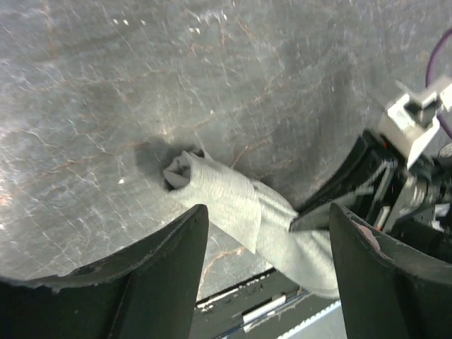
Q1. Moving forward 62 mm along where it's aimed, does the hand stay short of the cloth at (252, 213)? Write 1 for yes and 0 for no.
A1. 1

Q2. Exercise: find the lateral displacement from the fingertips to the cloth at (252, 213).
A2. left: 0.016 m

